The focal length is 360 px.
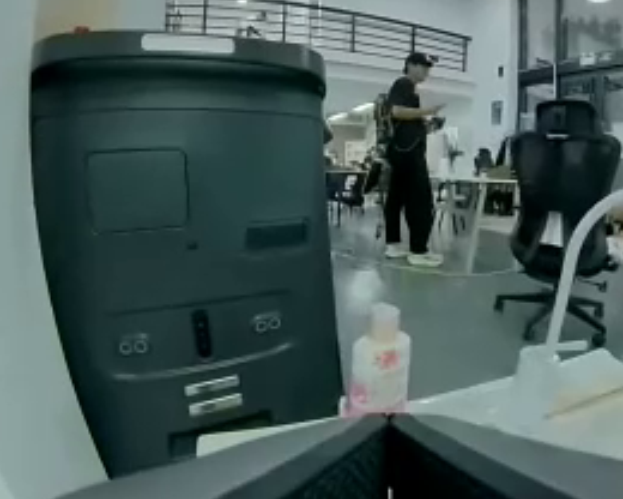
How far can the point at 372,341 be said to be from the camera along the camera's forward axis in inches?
13.58

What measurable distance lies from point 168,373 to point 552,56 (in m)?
7.10

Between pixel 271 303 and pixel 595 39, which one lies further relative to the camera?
pixel 595 39

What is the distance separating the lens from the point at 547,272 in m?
1.47

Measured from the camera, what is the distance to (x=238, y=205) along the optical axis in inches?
24.04

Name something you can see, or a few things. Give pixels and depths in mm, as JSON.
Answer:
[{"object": "tall dark grey cabinet", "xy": [173, 260], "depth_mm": 590}]

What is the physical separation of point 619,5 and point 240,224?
21.485 ft

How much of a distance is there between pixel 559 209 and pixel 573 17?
224.50 inches

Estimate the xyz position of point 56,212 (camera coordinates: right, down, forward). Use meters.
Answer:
(-0.399, -0.055, 0.528)

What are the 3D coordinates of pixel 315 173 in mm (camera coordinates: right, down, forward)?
(5, -141, 675)

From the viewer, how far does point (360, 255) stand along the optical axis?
328.9 cm

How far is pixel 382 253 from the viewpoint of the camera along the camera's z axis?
331.2 centimetres

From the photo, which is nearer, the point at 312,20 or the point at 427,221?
the point at 427,221

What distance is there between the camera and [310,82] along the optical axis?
2.030 feet

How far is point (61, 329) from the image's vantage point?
56.0 cm

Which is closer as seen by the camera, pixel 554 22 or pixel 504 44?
pixel 554 22

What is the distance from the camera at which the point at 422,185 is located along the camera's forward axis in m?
2.92

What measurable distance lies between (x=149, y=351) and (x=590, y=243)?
1.68 m
